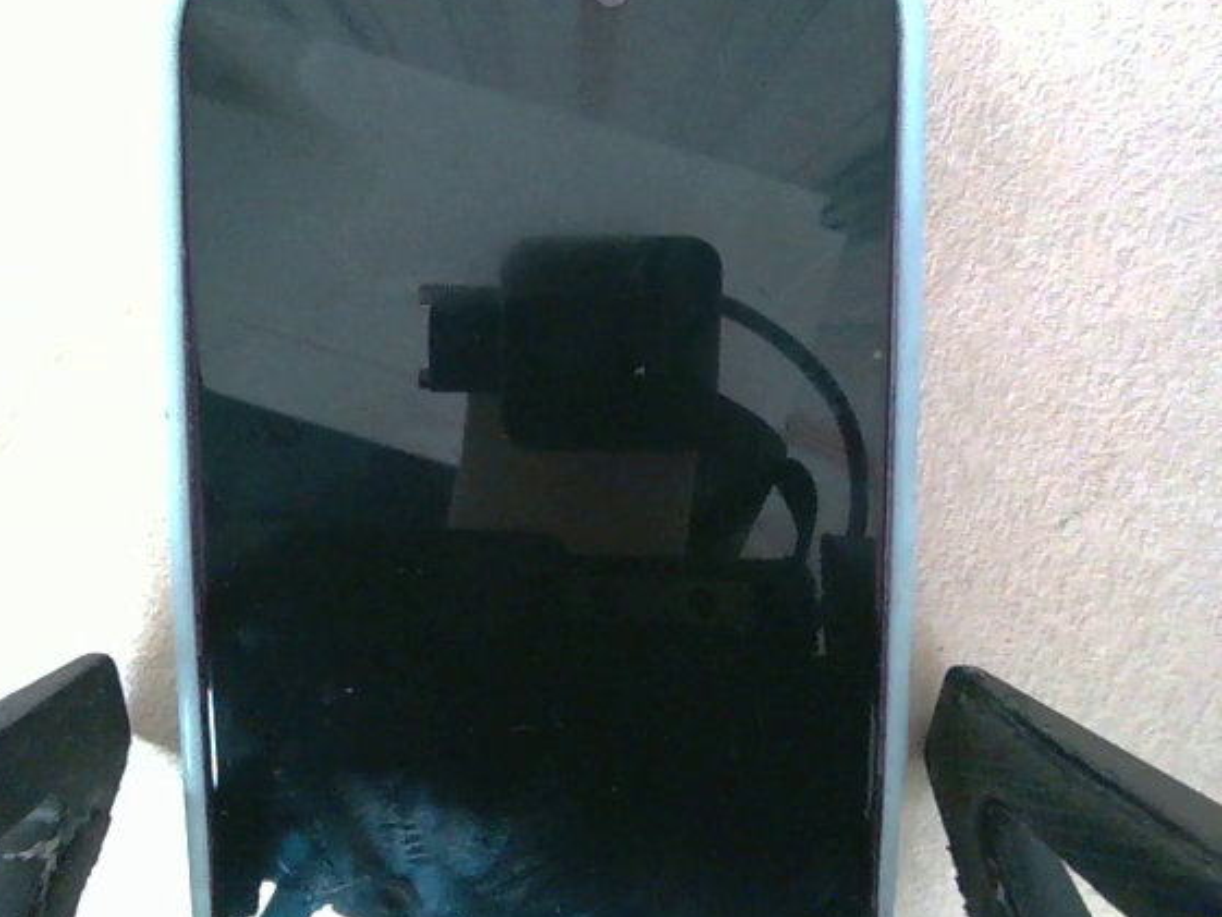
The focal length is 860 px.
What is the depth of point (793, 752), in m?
0.084
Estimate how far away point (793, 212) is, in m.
0.081
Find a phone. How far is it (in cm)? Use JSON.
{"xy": [552, 184], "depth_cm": 8.2}
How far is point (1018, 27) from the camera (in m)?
0.091
